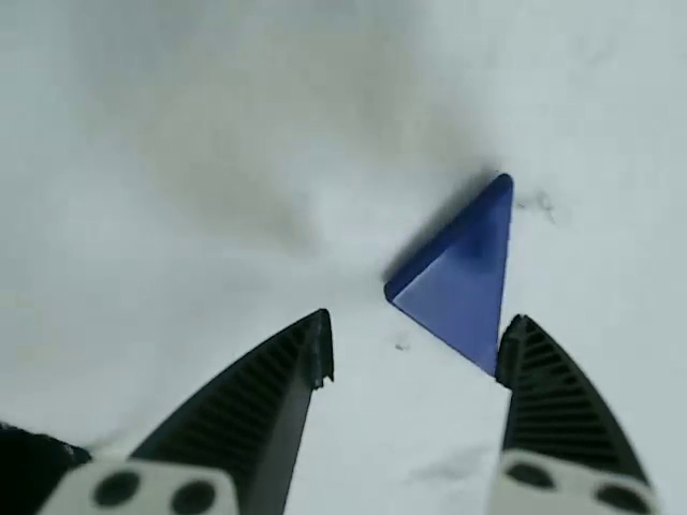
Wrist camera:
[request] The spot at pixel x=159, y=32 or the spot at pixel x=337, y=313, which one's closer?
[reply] spot at pixel x=159, y=32
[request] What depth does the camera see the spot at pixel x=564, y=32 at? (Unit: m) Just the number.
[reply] 0.142
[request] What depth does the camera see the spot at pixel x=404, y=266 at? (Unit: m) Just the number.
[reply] 0.175
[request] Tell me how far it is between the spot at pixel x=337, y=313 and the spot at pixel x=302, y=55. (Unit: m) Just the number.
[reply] 0.091
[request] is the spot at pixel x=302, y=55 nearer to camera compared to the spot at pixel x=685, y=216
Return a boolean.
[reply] True
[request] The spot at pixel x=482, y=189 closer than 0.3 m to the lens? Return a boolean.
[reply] True
